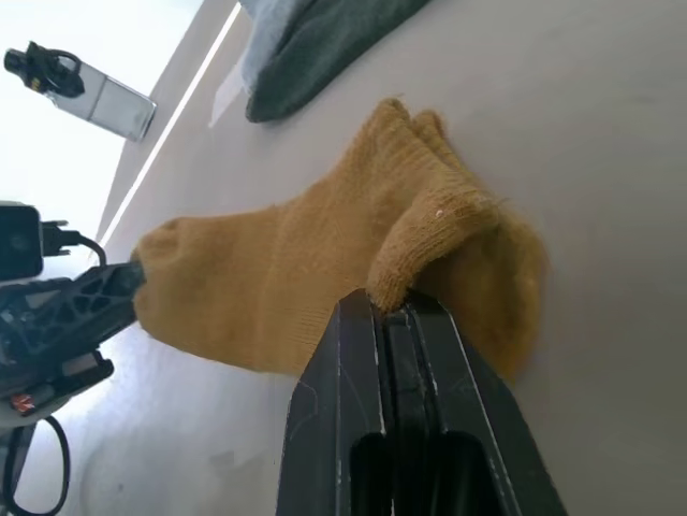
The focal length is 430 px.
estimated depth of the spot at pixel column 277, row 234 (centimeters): 16
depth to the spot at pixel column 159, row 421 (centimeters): 26
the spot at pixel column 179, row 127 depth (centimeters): 57
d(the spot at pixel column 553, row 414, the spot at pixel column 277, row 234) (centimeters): 11
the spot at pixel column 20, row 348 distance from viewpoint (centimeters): 19
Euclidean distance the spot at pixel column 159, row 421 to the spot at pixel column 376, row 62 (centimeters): 24
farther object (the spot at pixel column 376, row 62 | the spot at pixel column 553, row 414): spot at pixel column 376, row 62
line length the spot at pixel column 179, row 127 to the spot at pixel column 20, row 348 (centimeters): 44
